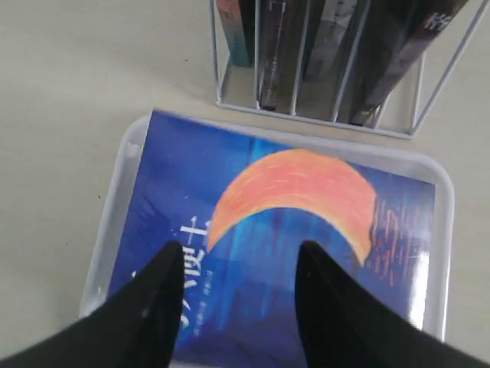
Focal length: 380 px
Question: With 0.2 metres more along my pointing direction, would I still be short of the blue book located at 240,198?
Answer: no

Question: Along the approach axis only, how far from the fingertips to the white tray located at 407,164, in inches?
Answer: roughly 6.8 inches

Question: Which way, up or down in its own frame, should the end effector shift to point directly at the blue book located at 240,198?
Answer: down

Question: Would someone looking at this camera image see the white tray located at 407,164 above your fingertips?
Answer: yes

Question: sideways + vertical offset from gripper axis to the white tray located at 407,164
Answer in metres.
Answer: 0.128 metres right and 0.027 metres down

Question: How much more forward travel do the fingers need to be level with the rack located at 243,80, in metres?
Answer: roughly 0.228 metres

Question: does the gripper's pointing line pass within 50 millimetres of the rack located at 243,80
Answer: yes

